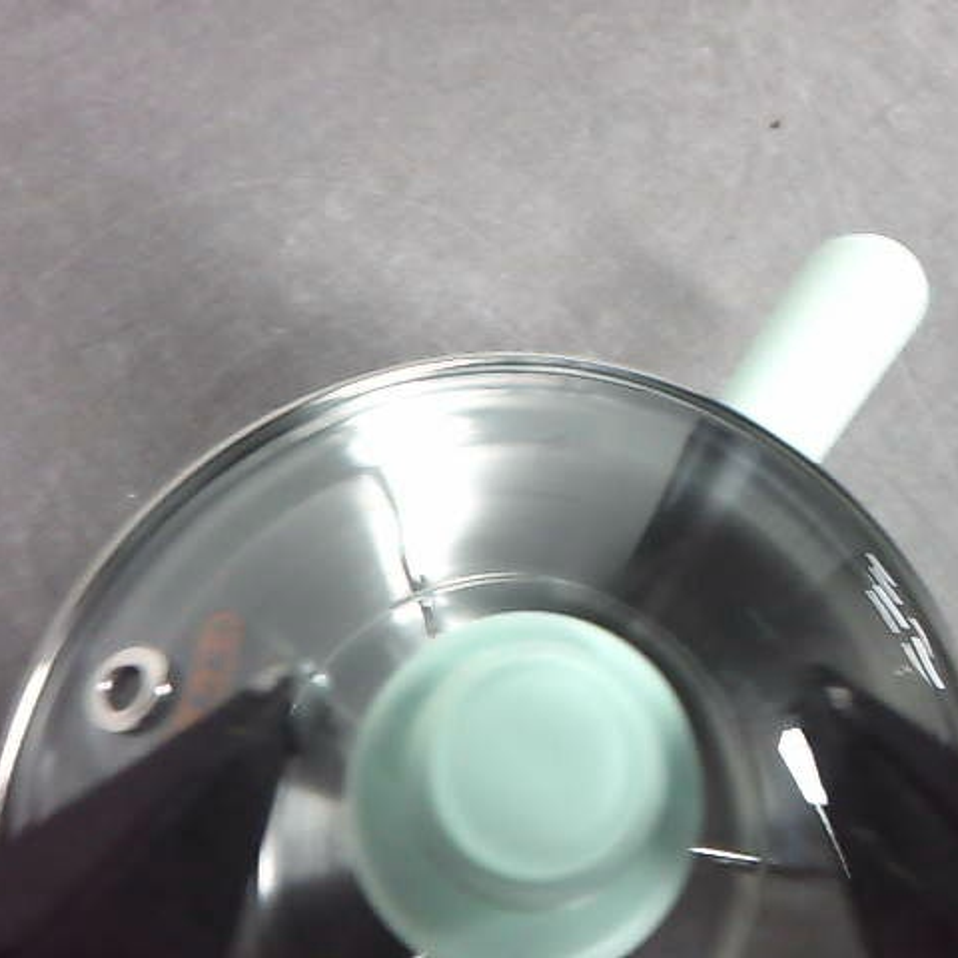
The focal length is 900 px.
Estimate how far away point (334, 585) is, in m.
0.158
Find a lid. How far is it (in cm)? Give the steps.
Position in the image: (362, 543)
Edges: (42, 657), (947, 657)
Apparent size = 947 - 42 = 905 px
Real size ≈ 14.8 cm
Depth = focal length × real size / apparent size = 900 × 14.8 / 905 = 14.7 cm
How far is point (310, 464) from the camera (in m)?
0.157
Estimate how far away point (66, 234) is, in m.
0.347
